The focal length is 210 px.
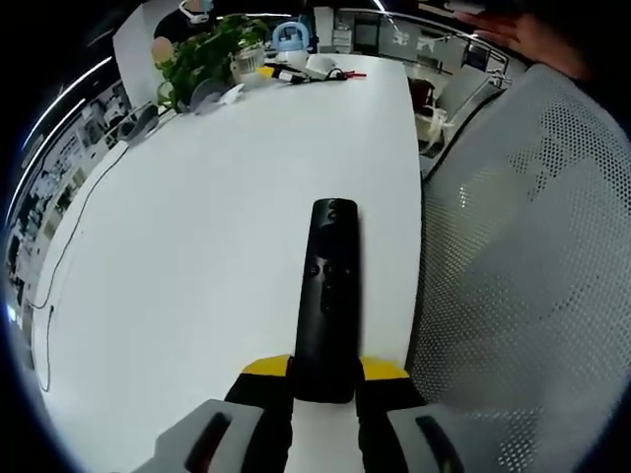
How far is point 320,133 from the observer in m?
0.25

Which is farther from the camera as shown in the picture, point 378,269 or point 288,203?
point 288,203

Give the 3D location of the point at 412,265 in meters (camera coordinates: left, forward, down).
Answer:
(-0.068, 0.153, 0.011)

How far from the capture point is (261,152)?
233 millimetres

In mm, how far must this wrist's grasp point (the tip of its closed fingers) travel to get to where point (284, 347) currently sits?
29

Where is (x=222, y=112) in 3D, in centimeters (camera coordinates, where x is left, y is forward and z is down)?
(22.5, 33.8, -30.2)

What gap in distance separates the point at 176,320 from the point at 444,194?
26.2 cm

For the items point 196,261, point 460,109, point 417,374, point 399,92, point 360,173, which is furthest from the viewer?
point 460,109

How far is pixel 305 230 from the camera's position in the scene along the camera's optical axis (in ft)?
0.56

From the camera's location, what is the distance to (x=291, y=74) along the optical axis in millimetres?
376

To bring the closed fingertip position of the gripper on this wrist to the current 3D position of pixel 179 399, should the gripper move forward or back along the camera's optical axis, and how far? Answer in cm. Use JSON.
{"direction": "back", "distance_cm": 2.2}

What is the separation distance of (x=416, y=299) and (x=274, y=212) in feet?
0.47

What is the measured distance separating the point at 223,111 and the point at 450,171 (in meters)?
0.45

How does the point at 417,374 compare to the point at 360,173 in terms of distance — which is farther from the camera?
the point at 360,173

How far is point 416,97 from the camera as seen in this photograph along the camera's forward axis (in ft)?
2.40

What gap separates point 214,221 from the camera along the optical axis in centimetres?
18.1

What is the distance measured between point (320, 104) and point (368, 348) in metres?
0.38

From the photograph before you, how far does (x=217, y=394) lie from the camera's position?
0.11 metres

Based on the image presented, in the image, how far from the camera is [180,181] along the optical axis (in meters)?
0.22

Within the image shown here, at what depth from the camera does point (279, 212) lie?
182 millimetres

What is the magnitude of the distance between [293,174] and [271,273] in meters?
0.11

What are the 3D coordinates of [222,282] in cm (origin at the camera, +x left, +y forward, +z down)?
(8.2, 15.1, 2.5)

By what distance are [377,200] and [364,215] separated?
23 millimetres

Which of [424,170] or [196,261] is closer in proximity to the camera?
[196,261]

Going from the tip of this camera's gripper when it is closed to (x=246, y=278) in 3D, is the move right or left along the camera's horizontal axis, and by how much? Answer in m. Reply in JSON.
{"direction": "left", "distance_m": 0.058}

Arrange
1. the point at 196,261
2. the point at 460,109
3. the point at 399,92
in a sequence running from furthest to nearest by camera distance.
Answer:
the point at 460,109 > the point at 399,92 > the point at 196,261

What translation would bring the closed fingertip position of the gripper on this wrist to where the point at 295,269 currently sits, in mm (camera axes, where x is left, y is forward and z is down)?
(20, 31, -37)
